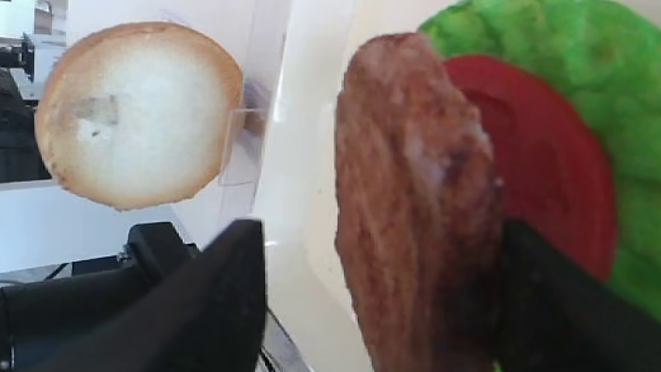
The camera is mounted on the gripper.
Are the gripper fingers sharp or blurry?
blurry, out of focus
In the image from the wrist camera, what shift lines the gripper up on the patty at (x=414, y=229) in m? A rough figure will do. Answer in JSON. Count right and down as positive.
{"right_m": 0.01, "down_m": -0.01}
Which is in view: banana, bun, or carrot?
bun
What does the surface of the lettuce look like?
bumpy and wrinkled
